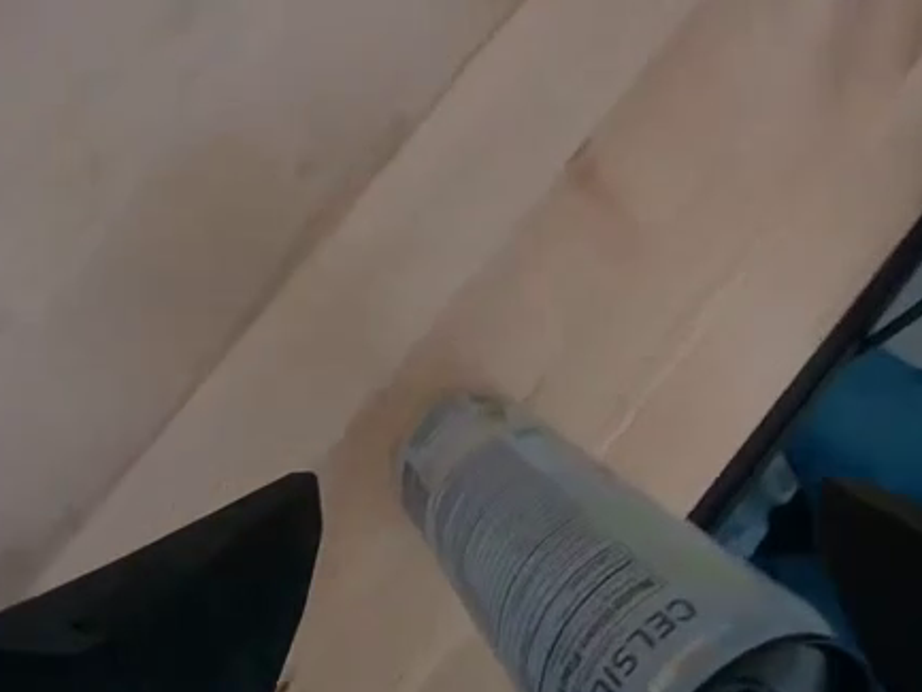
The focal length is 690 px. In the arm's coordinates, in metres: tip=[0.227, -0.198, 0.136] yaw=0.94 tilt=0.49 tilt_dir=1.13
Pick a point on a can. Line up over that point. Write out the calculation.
Can: at (678, 667)
Going straight down, the gripper lands at: (357, 354)
Gap right in the image: about 0.007 m
Gap up in the image: about -0.022 m
Image right, in the arm's axes = (cos(yaw), sin(yaw)) = (cos(0.94), sin(0.94)) = (0.590, 0.808)
Image up, in the arm's axes = (-sin(yaw), cos(yaw)) = (-0.808, 0.590)
Move = gap right * image right + gap up * image up = 0.007 * (0.590, 0.808) + (-0.022) * (-0.808, 0.590) = (0.022, -0.007) m
New position = tip + move = (0.227, -0.198) + (0.022, -0.007) = (0.249, -0.205) m
Distance to move = sqrt(0.022^2 + (-0.007)^2) = 0.023 m
Lined up before moving (within 0.02 m)? 0.023 >= 0.02, so no
